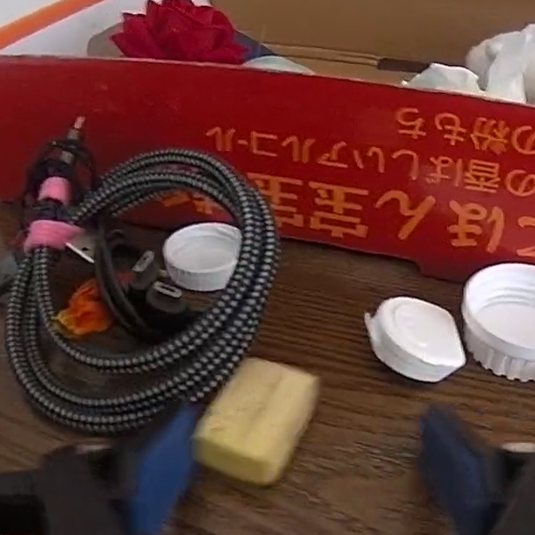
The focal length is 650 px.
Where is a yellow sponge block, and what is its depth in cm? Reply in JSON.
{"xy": [252, 426], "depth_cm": 15.7}
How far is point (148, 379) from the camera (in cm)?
17.4
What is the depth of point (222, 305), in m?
0.165
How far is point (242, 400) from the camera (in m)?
0.163
